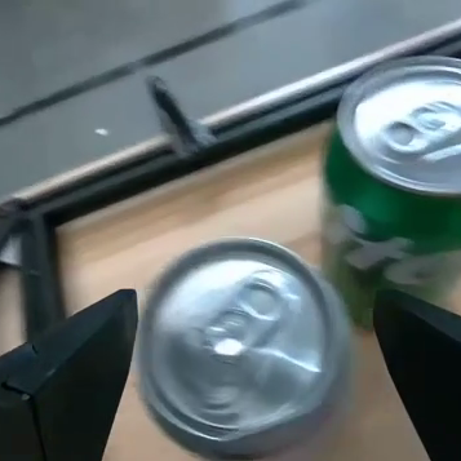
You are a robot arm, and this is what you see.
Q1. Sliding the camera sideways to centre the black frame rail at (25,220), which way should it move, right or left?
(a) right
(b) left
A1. (b)

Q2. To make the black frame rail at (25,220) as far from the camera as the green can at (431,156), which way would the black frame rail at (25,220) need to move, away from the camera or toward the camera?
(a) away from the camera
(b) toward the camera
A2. (b)

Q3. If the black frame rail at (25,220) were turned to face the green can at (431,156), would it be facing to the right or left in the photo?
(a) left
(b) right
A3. (b)

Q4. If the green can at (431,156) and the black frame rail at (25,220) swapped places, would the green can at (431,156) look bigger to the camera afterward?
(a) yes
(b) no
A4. (b)

